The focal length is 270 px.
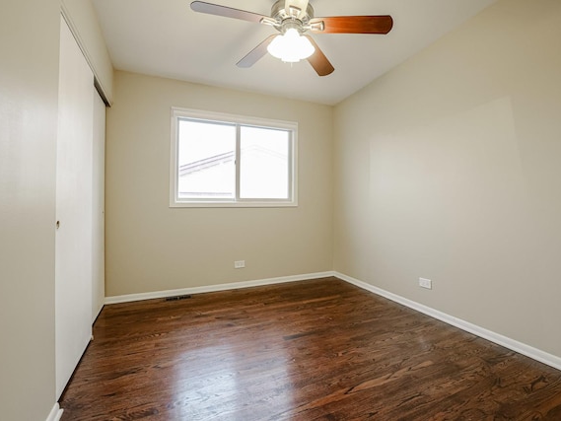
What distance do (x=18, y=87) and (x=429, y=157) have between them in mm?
3070

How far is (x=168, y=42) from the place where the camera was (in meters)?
2.66

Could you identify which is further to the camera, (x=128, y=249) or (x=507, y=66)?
(x=128, y=249)

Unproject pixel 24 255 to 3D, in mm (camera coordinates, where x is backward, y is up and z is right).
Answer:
(-1125, -185, -1047)

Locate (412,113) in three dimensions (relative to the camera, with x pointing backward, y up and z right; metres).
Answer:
(-2.92, 1.07, 1.46)

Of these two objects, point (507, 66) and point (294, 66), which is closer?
point (507, 66)

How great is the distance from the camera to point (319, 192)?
13.8 ft

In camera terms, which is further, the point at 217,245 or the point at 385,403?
the point at 217,245

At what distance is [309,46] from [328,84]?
1568mm

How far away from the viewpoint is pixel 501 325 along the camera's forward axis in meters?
2.15

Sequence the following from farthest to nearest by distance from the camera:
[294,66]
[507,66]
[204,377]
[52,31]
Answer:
[294,66] → [507,66] → [204,377] → [52,31]

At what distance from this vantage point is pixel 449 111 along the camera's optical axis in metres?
2.54

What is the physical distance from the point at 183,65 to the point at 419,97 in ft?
8.58

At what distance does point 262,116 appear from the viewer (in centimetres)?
381

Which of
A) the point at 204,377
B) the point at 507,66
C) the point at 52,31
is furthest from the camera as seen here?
the point at 507,66

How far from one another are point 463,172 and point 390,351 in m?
1.70

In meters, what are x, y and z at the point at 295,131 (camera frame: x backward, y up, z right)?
(-4.05, 1.19, 0.23)

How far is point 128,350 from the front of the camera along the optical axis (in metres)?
2.11

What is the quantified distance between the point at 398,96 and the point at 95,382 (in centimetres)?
376

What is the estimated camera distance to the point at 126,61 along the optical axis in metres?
2.97

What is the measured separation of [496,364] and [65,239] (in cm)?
303

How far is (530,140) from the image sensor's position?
6.42 ft

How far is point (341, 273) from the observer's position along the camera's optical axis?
4.11m
